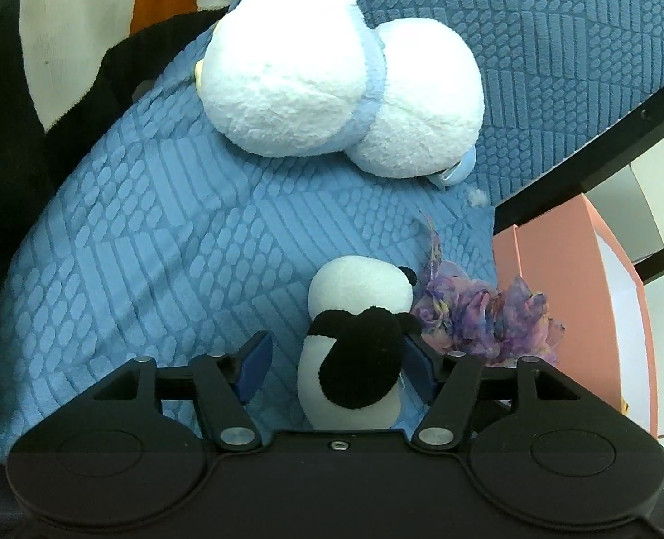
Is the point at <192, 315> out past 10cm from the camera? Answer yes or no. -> Yes.
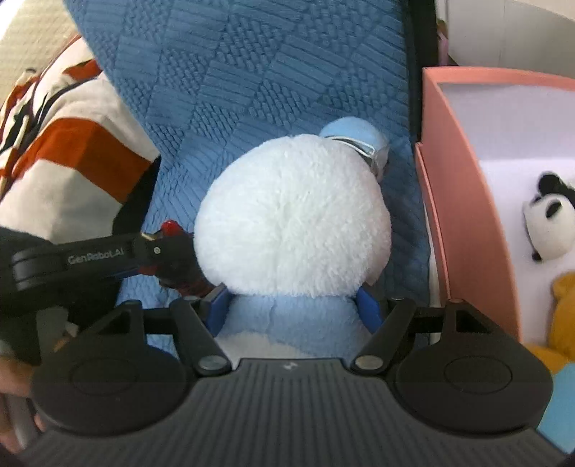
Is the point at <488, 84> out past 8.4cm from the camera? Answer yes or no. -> Yes.
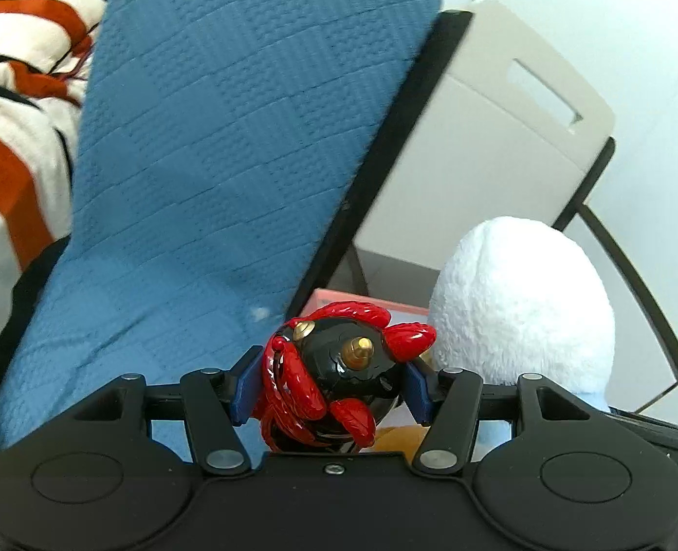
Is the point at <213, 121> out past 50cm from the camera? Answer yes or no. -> No.
